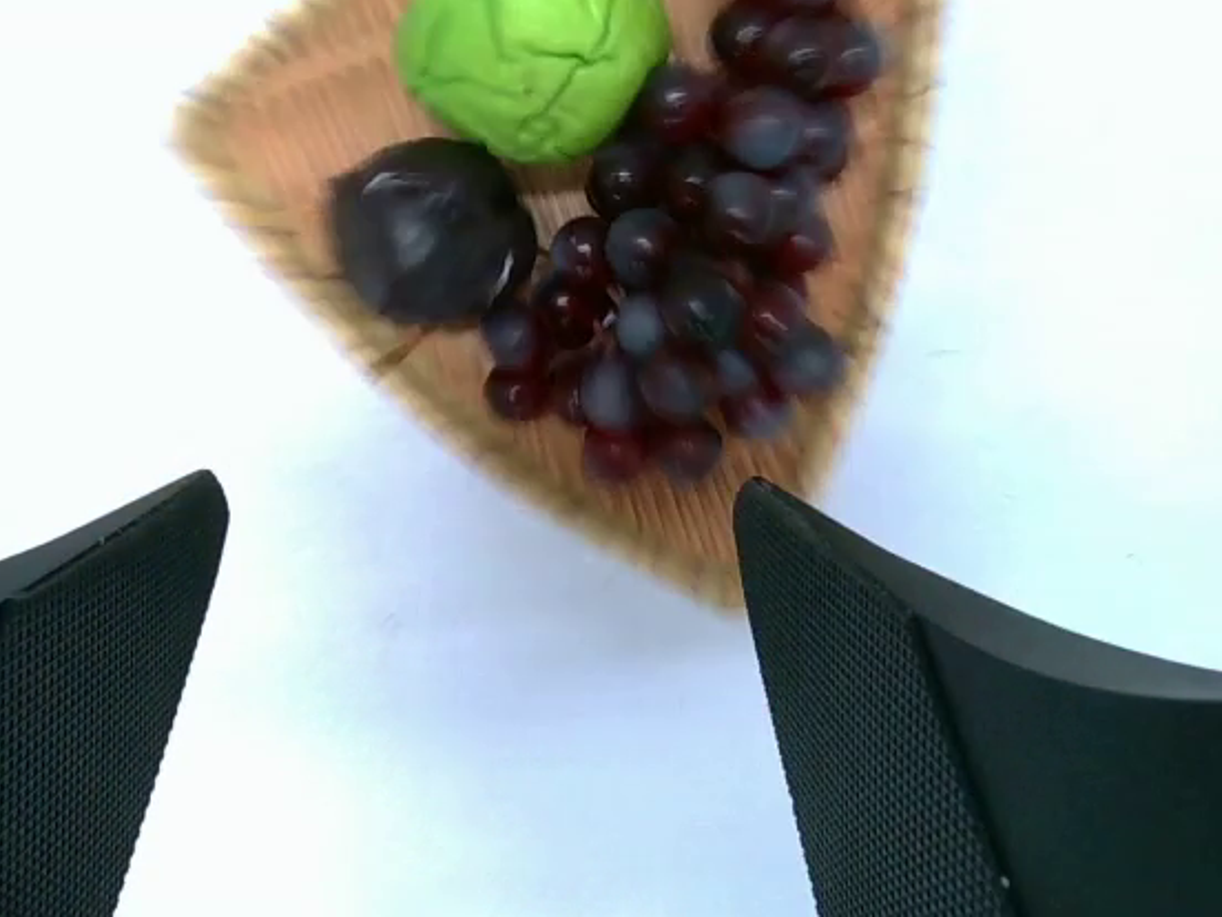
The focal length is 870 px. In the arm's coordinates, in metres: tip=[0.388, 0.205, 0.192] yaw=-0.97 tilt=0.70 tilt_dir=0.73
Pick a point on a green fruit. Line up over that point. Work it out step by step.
Green fruit: at (536, 29)
Spot straight below the gripper: (542, 368)
Offset right in the image ≈ -0.001 m
Offset up in the image ≈ 0.100 m
Image right, in the arm's axes = (cos(yaw), sin(yaw)) = (cos(-0.97), sin(-0.97)) = (0.565, -0.825)
Image up, in the arm's axes = (-sin(yaw), cos(yaw)) = (0.825, 0.565)
Move = offset right * image right + offset up * image up = -0.001 * (0.565, -0.825) + 0.100 * (0.825, 0.565) = (0.082, 0.057) m
Goal = tip + move = (0.388, 0.205) + (0.082, 0.057) = (0.470, 0.262) m
Length of the move = sqrt(0.082^2 + 0.057^2) = 0.100 m
Lined up already (within 0.02 m)? 0.100 >= 0.02, so no
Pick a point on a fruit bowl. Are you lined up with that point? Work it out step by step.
Fruit bowl: at (308, 98)
Spot straight below the gripper: (542, 368)
Offset right in the image ≈ -0.083 m
Offset up in the image ≈ 0.090 m
Image right, in the arm's axes = (cos(yaw), sin(yaw)) = (cos(-0.97), sin(-0.97)) = (0.565, -0.825)
Image up, in the arm's axes = (-sin(yaw), cos(yaw)) = (0.825, 0.565)
Move = offset right * image right + offset up * image up = -0.083 * (0.565, -0.825) + 0.090 * (0.825, 0.565) = (0.027, 0.119) m
Goal = tip + move = (0.388, 0.205) + (0.027, 0.119) = (0.415, 0.324) m
Length of the move = sqrt(0.027^2 + 0.119^2) = 0.122 m
Lined up (within 0.02 m)? 0.122 >= 0.02, so no
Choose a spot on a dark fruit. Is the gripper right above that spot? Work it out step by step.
Dark fruit: at (643, 231)
Spot straight below the gripper: (542, 368)
Offset right in the image ≈ 0.031 m
Offset up in the image ≈ 0.045 m
Image right, in the arm's axes = (cos(yaw), sin(yaw)) = (cos(-0.97), sin(-0.97)) = (0.565, -0.825)
Image up, in the arm's axes = (-sin(yaw), cos(yaw)) = (0.825, 0.565)
Move = offset right * image right + offset up * image up = 0.031 * (0.565, -0.825) + 0.045 * (0.825, 0.565) = (0.055, 0.000) m
Goal = tip + move = (0.388, 0.205) + (0.055, 0.000) = (0.443, 0.205) m
Length of the move = sqrt(0.055^2 + 0.000^2) = 0.055 m
Lined up (within 0.02 m)? 0.055 >= 0.02, so no
